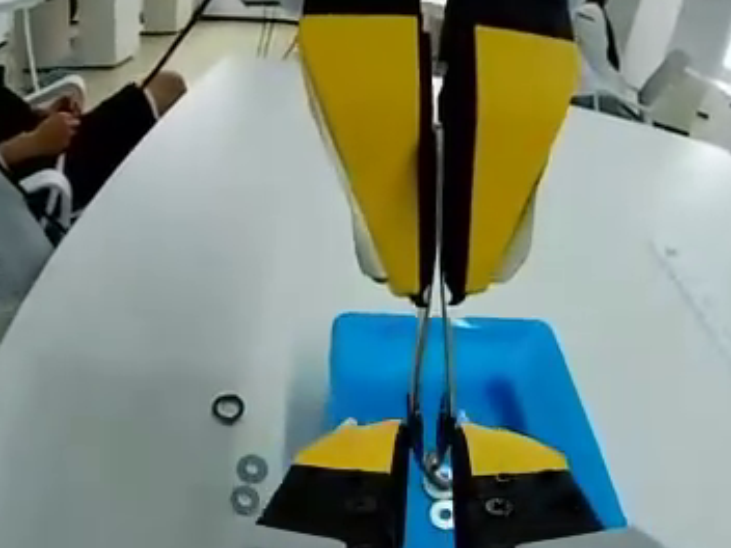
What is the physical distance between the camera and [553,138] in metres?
0.067

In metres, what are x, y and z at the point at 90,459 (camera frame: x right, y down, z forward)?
(-0.153, 0.103, 0.190)

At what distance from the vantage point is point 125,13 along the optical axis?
8.401 feet

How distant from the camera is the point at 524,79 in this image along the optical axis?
0.219 ft

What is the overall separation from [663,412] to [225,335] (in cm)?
30.3

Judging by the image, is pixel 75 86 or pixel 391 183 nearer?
pixel 391 183

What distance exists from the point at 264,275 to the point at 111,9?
10.996 ft

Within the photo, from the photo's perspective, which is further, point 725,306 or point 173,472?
point 725,306

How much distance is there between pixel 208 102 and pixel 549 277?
478mm

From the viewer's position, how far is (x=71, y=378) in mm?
223

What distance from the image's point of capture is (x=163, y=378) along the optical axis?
23.9 centimetres

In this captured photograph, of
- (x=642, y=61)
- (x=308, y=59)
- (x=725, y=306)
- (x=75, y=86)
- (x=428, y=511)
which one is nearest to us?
(x=308, y=59)

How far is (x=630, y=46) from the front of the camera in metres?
3.318

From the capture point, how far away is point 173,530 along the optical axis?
0.174 meters

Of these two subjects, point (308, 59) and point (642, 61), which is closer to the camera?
point (308, 59)

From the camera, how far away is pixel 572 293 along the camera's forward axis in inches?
13.36

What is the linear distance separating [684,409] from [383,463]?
285mm

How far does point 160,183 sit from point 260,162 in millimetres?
107

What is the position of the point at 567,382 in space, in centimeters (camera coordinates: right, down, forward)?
(10.2, 5.9, 20.5)

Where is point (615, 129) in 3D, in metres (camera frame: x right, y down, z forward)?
(0.475, -0.273, 0.709)

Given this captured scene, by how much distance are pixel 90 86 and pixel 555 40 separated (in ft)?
10.673

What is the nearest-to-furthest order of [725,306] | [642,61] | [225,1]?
[725,306]
[642,61]
[225,1]

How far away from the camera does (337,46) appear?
6.5 centimetres
